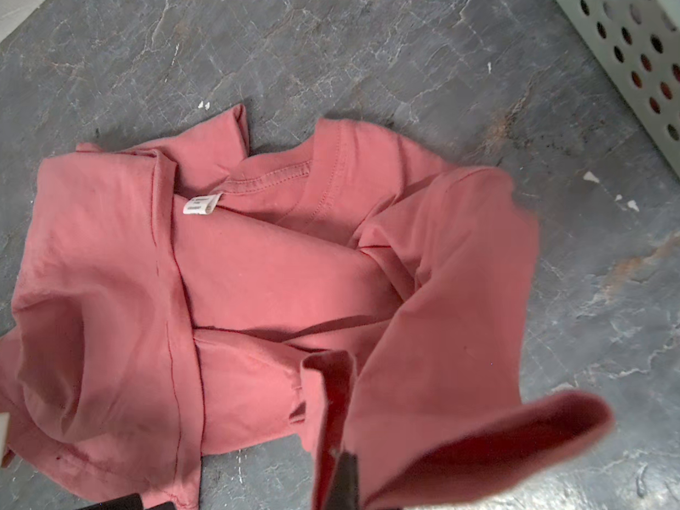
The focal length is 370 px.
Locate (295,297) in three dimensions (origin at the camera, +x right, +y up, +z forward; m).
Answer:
(-0.029, -0.027, 0.250)

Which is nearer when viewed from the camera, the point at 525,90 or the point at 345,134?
the point at 525,90

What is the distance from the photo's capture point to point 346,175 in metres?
0.242

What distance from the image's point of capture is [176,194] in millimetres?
295

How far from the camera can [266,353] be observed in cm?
25.2

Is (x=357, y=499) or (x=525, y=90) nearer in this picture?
(x=357, y=499)

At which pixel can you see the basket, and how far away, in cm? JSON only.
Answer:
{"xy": [660, 74], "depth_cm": 14.6}

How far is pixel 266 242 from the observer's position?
10.04 inches

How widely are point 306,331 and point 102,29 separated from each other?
0.352 m

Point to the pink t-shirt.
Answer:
(431, 386)

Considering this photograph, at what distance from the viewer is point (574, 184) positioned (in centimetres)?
19.5

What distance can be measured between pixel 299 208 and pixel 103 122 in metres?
0.242

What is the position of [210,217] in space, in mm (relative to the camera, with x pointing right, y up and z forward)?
(-92, 25, 274)

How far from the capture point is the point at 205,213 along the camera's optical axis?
0.903 feet

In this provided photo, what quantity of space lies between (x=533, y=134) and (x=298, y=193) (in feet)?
0.501

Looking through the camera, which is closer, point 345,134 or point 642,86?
point 642,86

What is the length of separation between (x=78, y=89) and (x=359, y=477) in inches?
17.82

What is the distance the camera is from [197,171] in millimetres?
297

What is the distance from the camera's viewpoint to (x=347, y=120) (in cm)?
24.7
